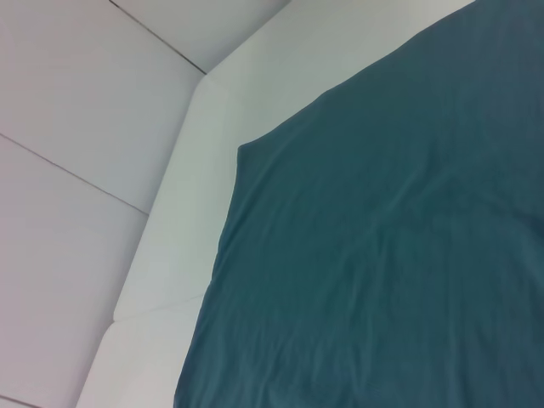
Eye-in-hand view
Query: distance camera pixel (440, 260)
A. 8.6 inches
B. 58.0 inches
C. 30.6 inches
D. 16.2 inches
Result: D
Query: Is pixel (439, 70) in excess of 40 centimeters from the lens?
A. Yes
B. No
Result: A
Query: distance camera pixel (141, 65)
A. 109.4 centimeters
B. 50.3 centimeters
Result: A
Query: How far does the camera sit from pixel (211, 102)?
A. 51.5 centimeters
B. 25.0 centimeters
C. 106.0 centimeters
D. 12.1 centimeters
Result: C
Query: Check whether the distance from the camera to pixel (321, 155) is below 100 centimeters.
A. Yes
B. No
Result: A
